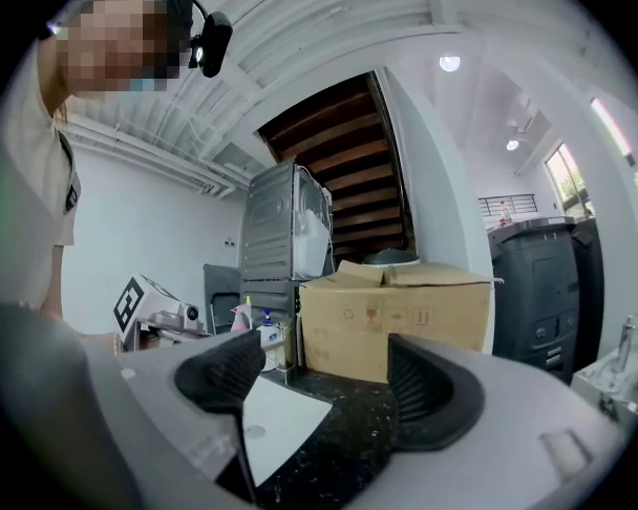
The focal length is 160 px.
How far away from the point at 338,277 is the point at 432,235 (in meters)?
0.75

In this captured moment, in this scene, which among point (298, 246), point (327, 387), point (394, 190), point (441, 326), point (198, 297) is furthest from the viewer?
point (198, 297)

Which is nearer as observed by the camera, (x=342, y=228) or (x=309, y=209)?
(x=309, y=209)

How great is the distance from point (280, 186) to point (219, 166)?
143.9 cm

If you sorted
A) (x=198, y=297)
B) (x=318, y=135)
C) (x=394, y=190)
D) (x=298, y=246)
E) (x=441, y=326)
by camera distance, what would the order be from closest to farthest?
(x=441, y=326), (x=298, y=246), (x=318, y=135), (x=394, y=190), (x=198, y=297)

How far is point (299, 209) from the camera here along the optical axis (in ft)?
3.25

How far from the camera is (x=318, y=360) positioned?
450 mm

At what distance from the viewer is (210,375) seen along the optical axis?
0.147 feet

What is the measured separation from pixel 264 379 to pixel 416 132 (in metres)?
1.45

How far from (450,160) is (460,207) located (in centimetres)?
22.4

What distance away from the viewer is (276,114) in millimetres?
1192

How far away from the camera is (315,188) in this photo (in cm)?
120.9

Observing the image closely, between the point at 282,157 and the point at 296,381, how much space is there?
204.6 centimetres

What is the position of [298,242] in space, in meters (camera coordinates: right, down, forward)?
(-0.123, -0.072, 0.943)

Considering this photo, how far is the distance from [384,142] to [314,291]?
1.68 m

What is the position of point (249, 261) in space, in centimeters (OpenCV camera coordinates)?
(-49.1, 4.8, 106.3)

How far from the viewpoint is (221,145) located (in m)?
1.46

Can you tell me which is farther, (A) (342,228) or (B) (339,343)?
(A) (342,228)

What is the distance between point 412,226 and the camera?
2122mm

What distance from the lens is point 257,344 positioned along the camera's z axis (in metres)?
0.08

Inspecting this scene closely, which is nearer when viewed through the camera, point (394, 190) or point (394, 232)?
point (394, 190)

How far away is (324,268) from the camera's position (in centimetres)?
114.2

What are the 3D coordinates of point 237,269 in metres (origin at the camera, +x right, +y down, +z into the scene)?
(-1.220, 0.213, 2.228)
